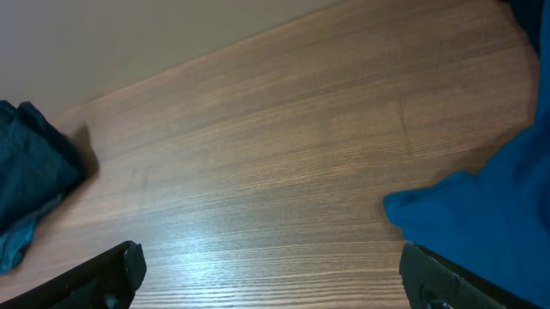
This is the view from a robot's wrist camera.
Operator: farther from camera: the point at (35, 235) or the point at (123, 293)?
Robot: The point at (35, 235).
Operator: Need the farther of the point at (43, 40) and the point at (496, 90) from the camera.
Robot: The point at (43, 40).
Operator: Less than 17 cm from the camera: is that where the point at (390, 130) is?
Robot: No.
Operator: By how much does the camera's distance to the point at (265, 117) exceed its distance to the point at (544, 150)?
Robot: About 20.7 cm.
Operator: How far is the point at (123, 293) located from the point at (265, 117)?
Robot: About 40.5 cm.
